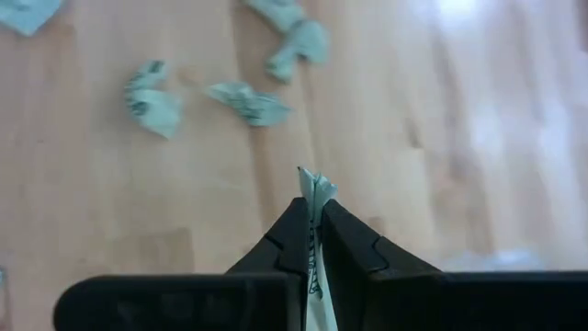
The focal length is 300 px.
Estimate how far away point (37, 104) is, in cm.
15.7
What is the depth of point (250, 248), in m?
0.185
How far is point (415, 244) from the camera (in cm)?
22.3
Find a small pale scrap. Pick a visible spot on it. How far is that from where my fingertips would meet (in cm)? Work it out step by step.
Where the fingertips would meet: at (321, 215), depth ≈ 10.9 cm
Small pale scrap: at (153, 106), depth ≈ 16.0 cm
Ahead = object depth − fingertip depth = 16.0 − 10.9 = 5.1 cm
Right of the fingertips ≈ -8.5 cm
Down from the fingertips ≈ -5.0 cm
Total distance = √(ahead² + right² + down²) = √(5.1² + (-8.5)² + (-5.0)²) = 11.1 cm
